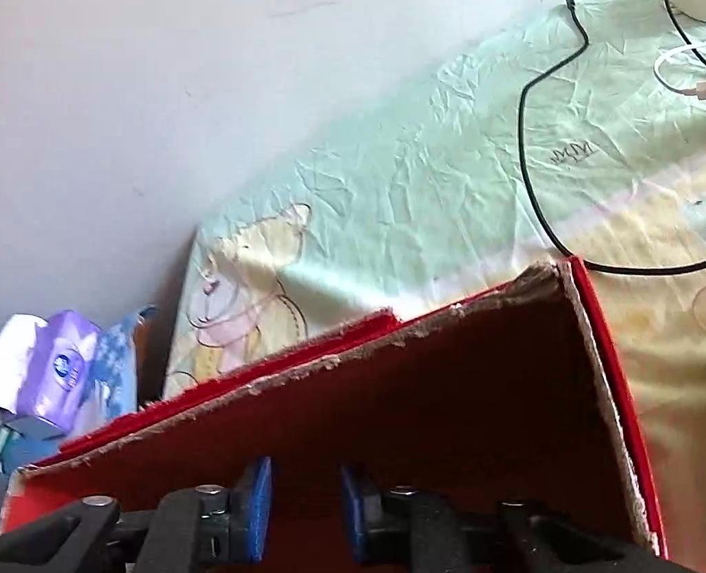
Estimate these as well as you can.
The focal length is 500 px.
By my estimate, the purple tissue pack at x=55, y=376 is 0.522 m from the camera.
The bear-print cloth at x=412, y=171 lies at roughly 0.405 m from the camera.
The distance separating the purple tissue pack at x=55, y=376 and the spot at x=652, y=419 is roughly 0.585 m.
The red box at x=610, y=376 is at a depth of 0.096 m.
The distance from the camera to the spot at x=652, y=419 is 0.193 m.
A straight line from the red box at x=610, y=376 to the bear-print cloth at x=412, y=171 would be 0.329 m long.
In this image, the depth of the spot at x=107, y=102 is roughly 0.473 m.
From the viewpoint of this photo, the spot at x=348, y=149 is 0.481 m away.
